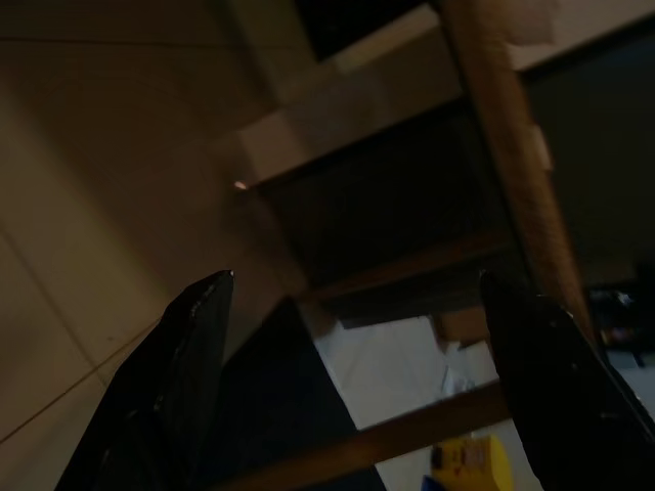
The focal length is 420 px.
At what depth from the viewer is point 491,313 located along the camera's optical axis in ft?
0.331

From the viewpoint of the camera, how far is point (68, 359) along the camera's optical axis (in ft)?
2.179

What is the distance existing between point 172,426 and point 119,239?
0.852m

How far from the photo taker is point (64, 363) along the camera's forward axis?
0.659m

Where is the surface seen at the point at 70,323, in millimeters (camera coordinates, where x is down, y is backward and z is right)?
(131, -684, -431)

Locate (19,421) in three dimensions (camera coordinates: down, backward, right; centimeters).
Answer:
(25.0, -58.4, -43.8)

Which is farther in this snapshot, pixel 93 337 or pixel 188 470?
pixel 93 337

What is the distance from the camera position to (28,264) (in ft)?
2.157

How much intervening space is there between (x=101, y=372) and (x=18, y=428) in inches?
5.45

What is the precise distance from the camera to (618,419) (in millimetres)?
64

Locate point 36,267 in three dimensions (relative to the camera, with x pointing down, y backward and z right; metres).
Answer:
(0.037, -0.667, -0.475)

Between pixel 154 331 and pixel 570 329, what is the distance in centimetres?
8.1

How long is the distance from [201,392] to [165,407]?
0.053 feet

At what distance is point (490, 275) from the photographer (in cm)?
10.9

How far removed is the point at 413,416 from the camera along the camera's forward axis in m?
0.567

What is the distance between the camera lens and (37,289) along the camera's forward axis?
657 millimetres

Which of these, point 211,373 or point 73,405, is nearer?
point 211,373

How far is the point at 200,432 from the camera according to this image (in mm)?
82
